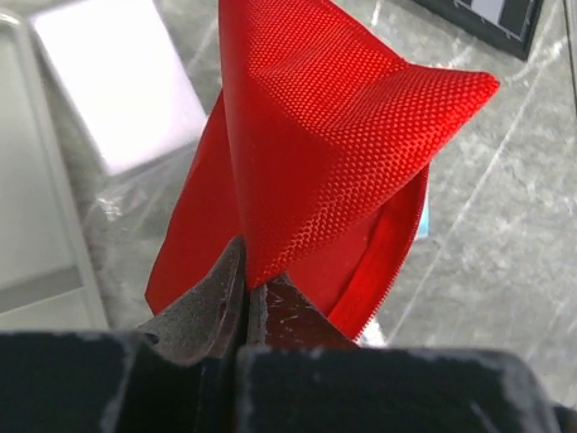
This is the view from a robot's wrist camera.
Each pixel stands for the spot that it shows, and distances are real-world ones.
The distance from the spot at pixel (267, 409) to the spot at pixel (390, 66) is 3.8 inches.
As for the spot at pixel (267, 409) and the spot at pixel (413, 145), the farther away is the spot at pixel (413, 145).
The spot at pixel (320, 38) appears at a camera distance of 4.9 inches.
